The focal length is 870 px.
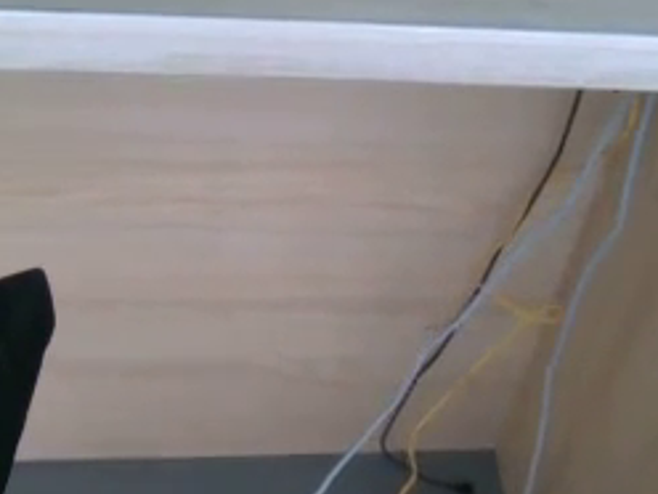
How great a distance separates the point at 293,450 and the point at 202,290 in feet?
1.160

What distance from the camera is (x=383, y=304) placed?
1.098m

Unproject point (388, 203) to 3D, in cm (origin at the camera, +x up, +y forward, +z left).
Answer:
(4.5, 99.5, -7.1)

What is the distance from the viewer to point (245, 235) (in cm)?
101.2

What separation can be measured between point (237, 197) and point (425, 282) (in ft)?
0.859

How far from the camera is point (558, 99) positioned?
3.019 feet

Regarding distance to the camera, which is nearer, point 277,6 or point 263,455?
point 277,6

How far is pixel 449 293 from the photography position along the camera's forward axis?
1.094 metres

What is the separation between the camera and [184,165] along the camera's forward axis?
0.945 metres

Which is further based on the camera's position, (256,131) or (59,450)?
(59,450)

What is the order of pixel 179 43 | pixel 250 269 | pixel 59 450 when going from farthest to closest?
1. pixel 59 450
2. pixel 250 269
3. pixel 179 43

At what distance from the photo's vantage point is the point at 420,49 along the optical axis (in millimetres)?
265

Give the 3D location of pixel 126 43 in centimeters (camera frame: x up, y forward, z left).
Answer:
(5.6, 25.5, 5.6)

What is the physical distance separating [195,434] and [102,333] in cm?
23.8

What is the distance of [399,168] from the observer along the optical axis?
0.965 m

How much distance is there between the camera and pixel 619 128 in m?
0.888

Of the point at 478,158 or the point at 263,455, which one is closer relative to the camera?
the point at 478,158

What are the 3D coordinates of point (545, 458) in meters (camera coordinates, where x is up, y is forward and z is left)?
(-0.277, 1.125, -0.286)

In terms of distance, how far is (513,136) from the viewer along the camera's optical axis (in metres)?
0.946

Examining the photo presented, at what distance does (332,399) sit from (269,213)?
345 mm

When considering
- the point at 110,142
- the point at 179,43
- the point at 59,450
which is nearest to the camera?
the point at 179,43

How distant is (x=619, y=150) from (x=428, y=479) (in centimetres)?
59.6

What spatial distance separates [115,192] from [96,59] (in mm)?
720
